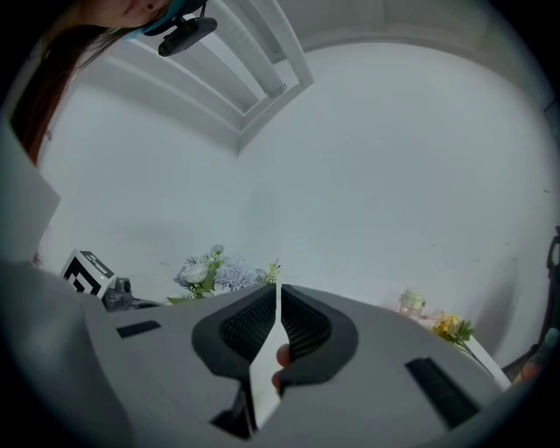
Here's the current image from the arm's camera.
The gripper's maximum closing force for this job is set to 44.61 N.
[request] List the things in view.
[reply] A grey and black gripper, purple and white flowers, yellow and pink flowers, a patterned cube, white walls and part of a person.
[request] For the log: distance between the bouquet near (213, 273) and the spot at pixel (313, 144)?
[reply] 25.3 inches
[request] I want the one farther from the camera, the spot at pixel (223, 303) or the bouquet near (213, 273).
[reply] the bouquet near (213, 273)
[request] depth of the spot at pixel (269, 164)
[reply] 26.6 inches
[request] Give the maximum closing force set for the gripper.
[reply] 44.61 N
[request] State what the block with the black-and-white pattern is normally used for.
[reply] It is normally used as a visual marker that helps a camera track position and orientation.
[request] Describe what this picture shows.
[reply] A fisheye view past a grey gripper with dark jaws shows flowers on the left and right, a black-and-white marker cube, and plain white walls, with part of a person at the upper left.
